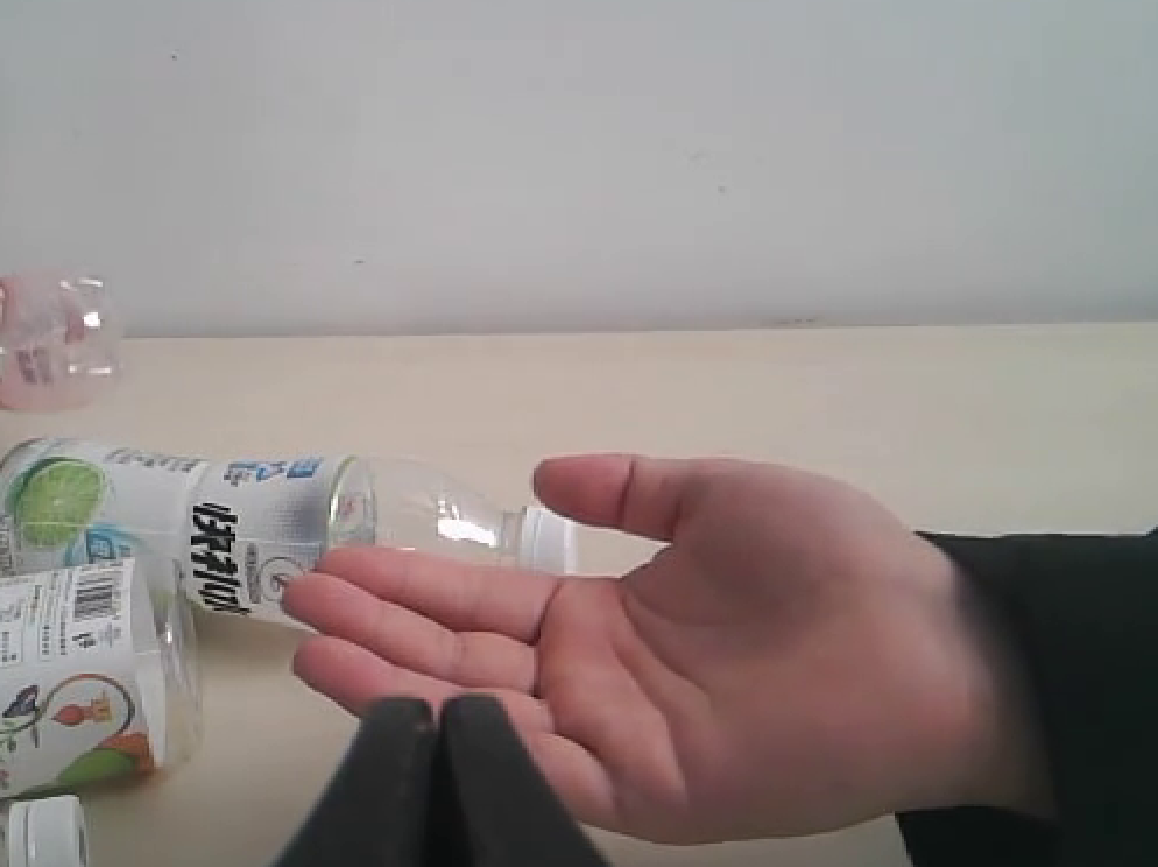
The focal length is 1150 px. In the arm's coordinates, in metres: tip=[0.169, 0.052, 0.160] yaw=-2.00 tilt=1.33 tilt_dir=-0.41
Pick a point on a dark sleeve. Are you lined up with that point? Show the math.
Dark sleeve: pixel (1063, 719)
Spot straight below the gripper: below the picture
Offset right in the picture ≈ 0.113 m
Offset up in the picture ≈ 0.067 m
Picture right, in the arm's axes = (cos(yaw), sin(yaw)) = (cos(-2.00), sin(-2.00)) = (-0.416, -0.909)
Picture up, in the arm's axes = (-sin(yaw), cos(yaw)) = (0.909, -0.416)
Move = offset right * picture right + offset up * picture up = 0.113 * (-0.416, -0.909) + 0.067 * (0.909, -0.416) = (0.014, -0.131) m
New position = tip + move = (0.169, 0.052) + (0.014, -0.131) = (0.183, -0.079) m
Distance to move = sqrt(0.014^2 + (-0.131)^2) = 0.132 m
Lined up (within 0.02 m)? 0.132 >= 0.02, so no
